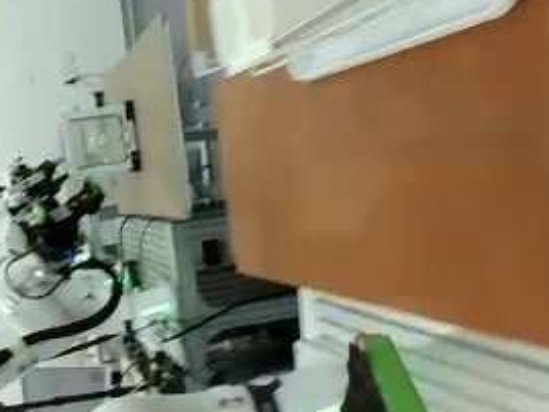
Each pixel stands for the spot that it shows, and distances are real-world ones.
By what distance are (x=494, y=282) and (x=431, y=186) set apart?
4.75 inches

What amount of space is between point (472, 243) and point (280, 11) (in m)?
0.263

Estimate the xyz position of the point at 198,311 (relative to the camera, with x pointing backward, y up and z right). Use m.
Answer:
(-2.133, -0.307, -0.216)

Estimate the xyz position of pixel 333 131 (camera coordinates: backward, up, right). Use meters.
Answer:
(-0.872, 0.087, 0.071)

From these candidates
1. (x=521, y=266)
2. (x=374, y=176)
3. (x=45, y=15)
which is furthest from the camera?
(x=45, y=15)

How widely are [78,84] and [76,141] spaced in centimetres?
258.8

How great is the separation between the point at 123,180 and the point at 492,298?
7.583 feet

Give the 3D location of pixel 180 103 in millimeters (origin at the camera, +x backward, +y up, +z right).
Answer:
(-2069, 292, -263)

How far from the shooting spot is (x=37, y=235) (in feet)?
3.741

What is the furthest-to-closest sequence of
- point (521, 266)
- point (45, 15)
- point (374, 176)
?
point (45, 15), point (374, 176), point (521, 266)

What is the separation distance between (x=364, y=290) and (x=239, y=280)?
4.517 ft

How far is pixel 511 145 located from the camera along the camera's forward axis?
58.0 centimetres

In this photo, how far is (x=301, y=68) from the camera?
0.910m

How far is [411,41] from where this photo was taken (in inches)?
26.40

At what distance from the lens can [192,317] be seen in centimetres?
212.3

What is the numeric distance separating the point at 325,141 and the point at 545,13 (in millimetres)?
411

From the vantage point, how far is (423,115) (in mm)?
696

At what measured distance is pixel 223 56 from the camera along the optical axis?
29.96 inches

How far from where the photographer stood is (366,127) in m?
0.799

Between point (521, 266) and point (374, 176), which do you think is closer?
point (521, 266)

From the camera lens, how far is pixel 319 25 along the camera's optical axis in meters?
0.612
